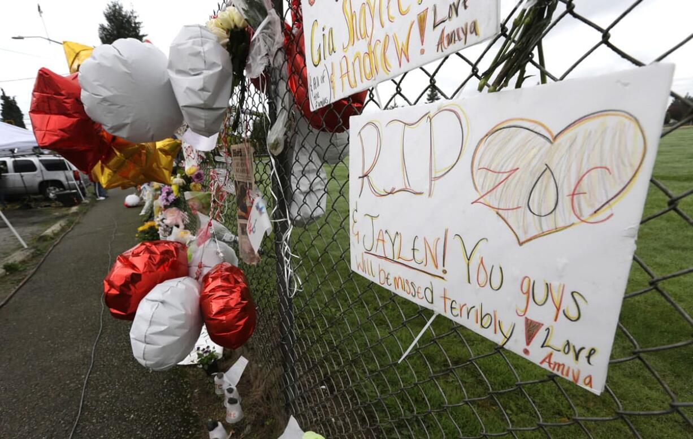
Identify the one closer to the camera: the white balloon at pixel (200, 78) or the yellow balloon at pixel (137, 164).
The closer one is the white balloon.
Which object lies further away from the lens, pixel (407, 153) or the bouquet of flowers at pixel (234, 46)?
The bouquet of flowers at pixel (234, 46) sits farther back.
Distance of the red mylar balloon at pixel (65, 120) from camera < 3 m?
Yes
Is pixel (128, 307) more in the foreground than pixel (502, 235)?
No
What is the distance between the camera and pixel (531, 325), in meters?
Looks like 0.73 m.
Taking depth into account, what's the distance between the yellow balloon at pixel (137, 164) and pixel (407, 153), in meters?
Looks like 1.56 m.
